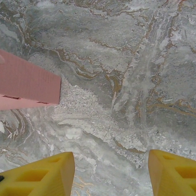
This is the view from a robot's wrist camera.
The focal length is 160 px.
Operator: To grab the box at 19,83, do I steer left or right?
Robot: Left
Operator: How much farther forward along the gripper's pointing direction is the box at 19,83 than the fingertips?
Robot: ~8.3 cm
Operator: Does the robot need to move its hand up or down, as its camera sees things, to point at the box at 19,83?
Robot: Up
